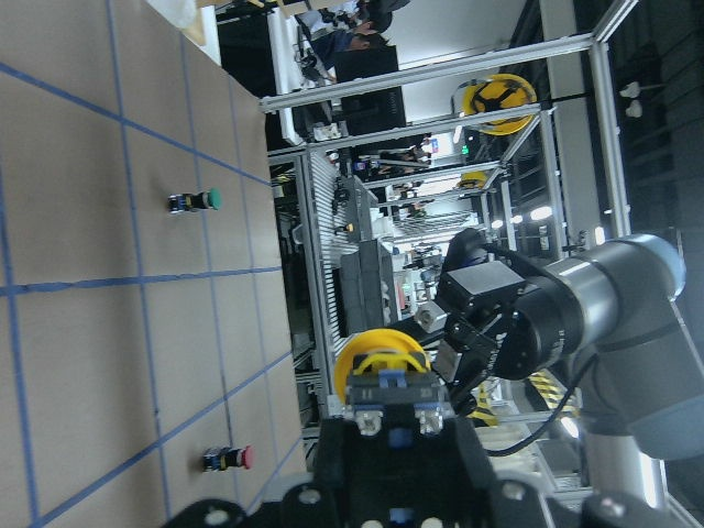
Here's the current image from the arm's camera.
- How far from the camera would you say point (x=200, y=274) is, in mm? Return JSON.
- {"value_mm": 949}
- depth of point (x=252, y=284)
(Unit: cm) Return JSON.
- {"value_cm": 121}
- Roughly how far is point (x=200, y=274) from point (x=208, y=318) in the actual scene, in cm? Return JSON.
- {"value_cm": 8}
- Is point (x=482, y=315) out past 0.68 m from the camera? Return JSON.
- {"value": false}
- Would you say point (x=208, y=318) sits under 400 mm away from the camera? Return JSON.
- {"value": false}
